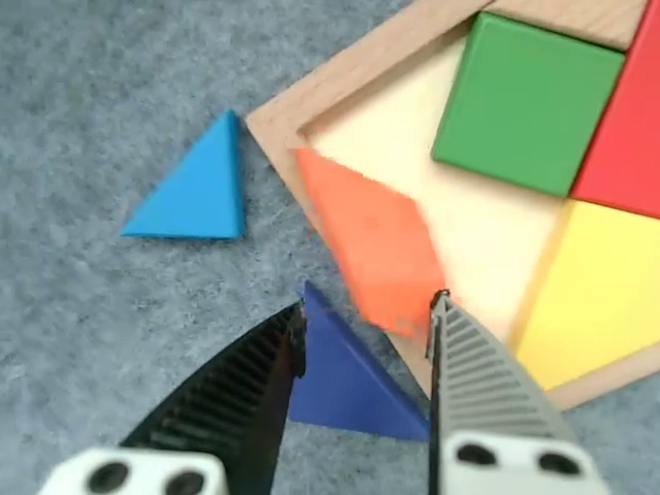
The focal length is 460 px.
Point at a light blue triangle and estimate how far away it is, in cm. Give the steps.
Position in the image: (198, 200)
Edge pixels: (174, 170), (242, 231)
Size in the image = sqrt((242 - 174)**2 + (231 - 170)**2) = 91 px
Physical size ~ 2.4 cm
Depth = focal length * physical size / size in the image = 460 * 2.4 / 91 = 12.1 cm
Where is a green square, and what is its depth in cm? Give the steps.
Position in the image: (532, 88)
Edge pixels: (455, 83), (594, 127)
Size in the image = sqrt((594 - 455)**2 + (127 - 83)**2) = 146 px
Physical size ~ 3.5 cm
Depth = focal length * physical size / size in the image = 460 * 3.5 / 146 = 11.0 cm
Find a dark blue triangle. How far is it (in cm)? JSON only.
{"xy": [347, 392], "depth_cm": 14.4}
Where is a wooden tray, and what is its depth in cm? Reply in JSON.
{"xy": [296, 119], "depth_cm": 11.9}
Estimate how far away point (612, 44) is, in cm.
10.7
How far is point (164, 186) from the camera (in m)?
0.127
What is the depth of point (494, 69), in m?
0.110
